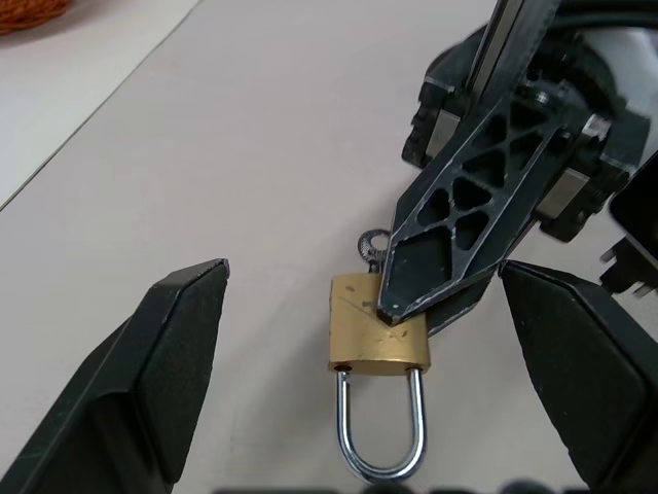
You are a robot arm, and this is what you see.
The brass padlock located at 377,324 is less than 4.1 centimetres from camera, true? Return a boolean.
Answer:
false
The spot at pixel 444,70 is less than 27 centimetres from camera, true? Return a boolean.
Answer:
true
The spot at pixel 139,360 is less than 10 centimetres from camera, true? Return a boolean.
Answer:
true
